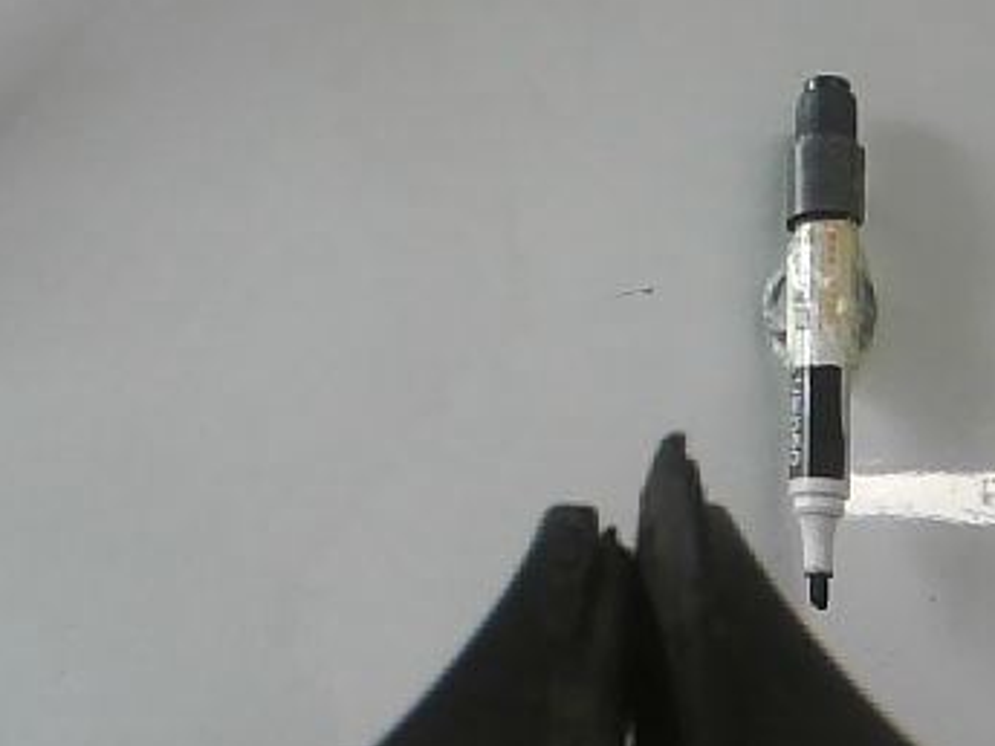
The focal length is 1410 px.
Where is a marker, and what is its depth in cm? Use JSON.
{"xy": [828, 296], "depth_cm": 35.7}
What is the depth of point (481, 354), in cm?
38.3
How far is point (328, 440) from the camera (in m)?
0.380
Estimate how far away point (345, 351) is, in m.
0.385
